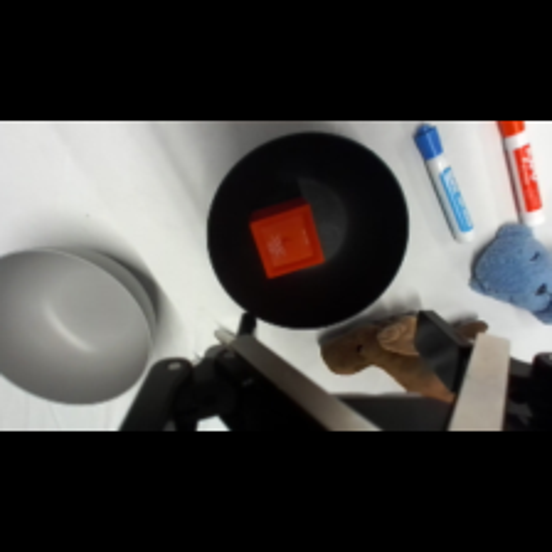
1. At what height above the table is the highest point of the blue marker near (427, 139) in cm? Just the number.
1.6
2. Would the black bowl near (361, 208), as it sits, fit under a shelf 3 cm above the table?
no
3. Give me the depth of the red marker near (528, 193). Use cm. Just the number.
28.7
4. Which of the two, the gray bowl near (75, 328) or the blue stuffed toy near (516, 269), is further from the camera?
gray bowl
